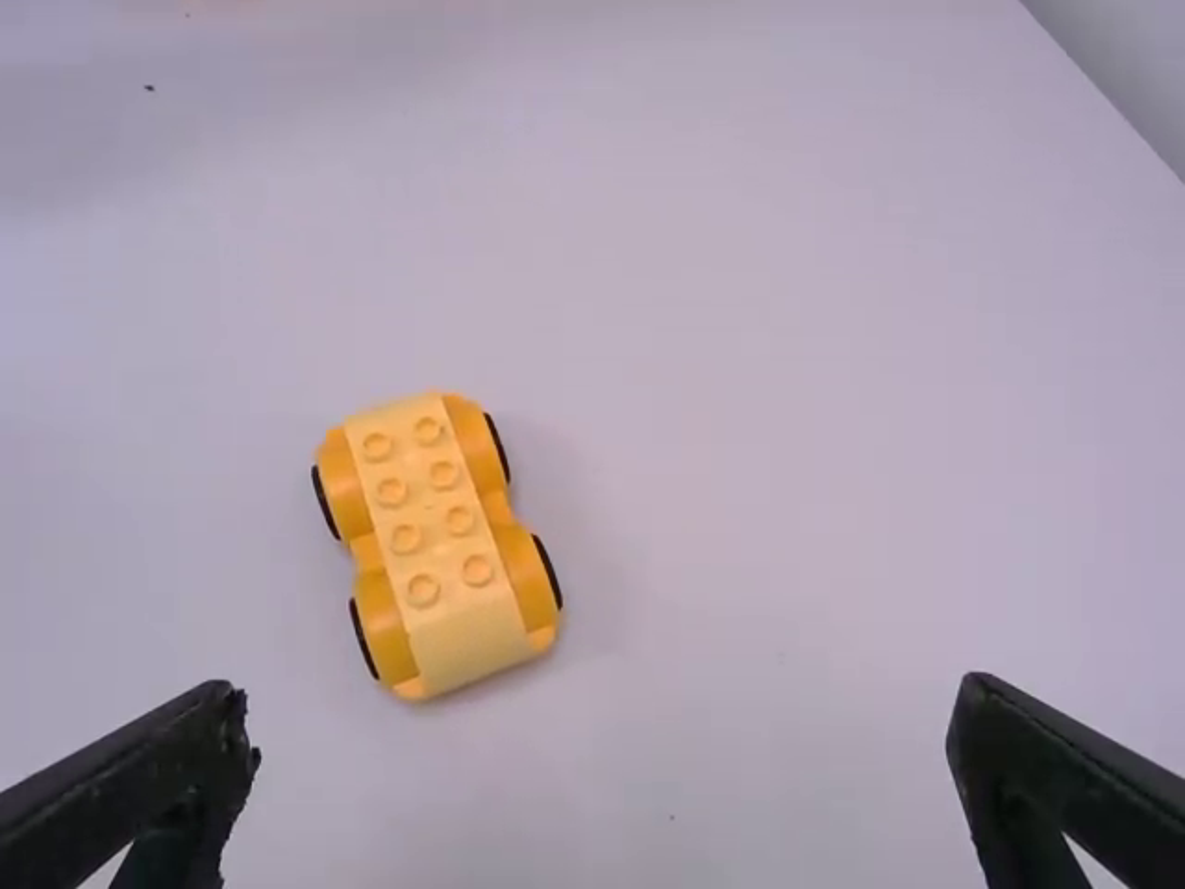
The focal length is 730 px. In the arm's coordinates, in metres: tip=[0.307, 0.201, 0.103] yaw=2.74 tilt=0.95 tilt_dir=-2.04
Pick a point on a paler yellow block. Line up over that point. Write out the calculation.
Paler yellow block: at (458, 602)
Going straight down, the gripper lands at: (556, 789)
Gap right in the image ≈ -0.030 m
Gap up in the image ≈ 0.045 m
Image right, in the arm's axes = (cos(yaw), sin(yaw)) = (cos(2.74), sin(2.74)) = (-0.920, 0.391)
Image up, in the arm's axes = (-sin(yaw), cos(yaw)) = (-0.391, -0.920)
Move = gap right × image right + gap up × image up = -0.030 × (-0.920, 0.391) + 0.045 × (-0.391, -0.920) = (0.010, -0.053) m
Target = tip + move = (0.307, 0.201) + (0.010, -0.053) = (0.317, 0.148) m
Length of the move = √(0.010² + (-0.053)²) = 0.054 m
Lined up before moving (within 0.02 m)? 0.054 ≥ 0.02, so no
